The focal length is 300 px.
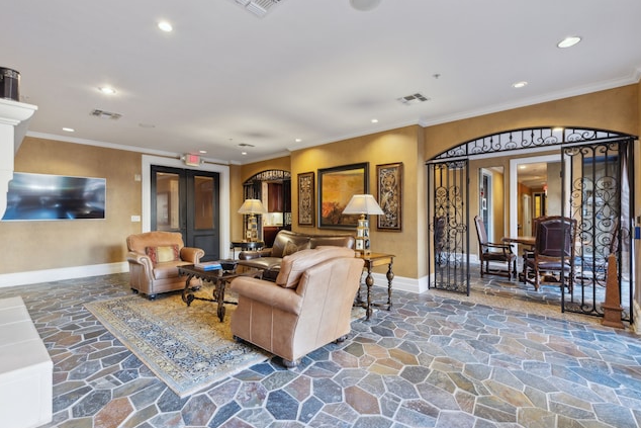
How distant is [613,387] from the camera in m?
2.20

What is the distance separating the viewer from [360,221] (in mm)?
4064

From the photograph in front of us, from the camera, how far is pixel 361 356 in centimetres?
266

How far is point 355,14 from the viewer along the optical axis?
2.28 m

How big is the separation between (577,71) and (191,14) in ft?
12.8

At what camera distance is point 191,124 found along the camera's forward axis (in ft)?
16.7

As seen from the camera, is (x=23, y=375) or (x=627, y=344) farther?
(x=627, y=344)

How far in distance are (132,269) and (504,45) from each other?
5610 mm

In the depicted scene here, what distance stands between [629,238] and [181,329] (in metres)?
5.31

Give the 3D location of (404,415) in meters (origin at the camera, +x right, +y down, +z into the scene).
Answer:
(0.54, 1.29, 1.90)

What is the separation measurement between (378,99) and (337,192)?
219 centimetres

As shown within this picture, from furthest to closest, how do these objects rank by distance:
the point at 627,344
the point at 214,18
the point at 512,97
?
1. the point at 512,97
2. the point at 627,344
3. the point at 214,18

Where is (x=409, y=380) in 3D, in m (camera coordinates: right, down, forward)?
(0.69, 1.29, 2.28)

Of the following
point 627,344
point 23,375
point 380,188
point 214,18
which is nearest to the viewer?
point 23,375

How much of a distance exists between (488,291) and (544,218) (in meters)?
1.54

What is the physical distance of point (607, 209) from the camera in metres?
5.44

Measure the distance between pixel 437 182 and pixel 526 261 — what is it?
7.10 ft

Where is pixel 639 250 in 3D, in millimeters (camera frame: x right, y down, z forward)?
(3563, 407, 3299)

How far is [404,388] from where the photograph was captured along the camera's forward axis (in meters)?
2.19

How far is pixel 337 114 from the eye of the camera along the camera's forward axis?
4581 mm

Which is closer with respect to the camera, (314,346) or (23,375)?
(23,375)

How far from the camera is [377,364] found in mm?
2520
